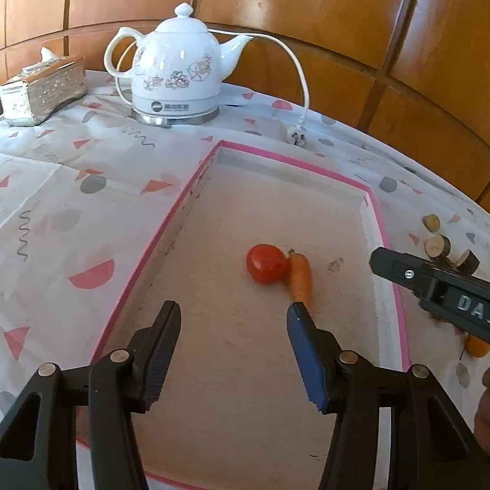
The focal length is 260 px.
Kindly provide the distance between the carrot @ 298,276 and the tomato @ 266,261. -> ~2.6 centimetres
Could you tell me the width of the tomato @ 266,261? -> ~2.9 centimetres
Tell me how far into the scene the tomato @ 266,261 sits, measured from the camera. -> ~17.6 centimetres
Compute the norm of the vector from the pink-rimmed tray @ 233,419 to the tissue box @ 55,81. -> ~55.3 centimetres
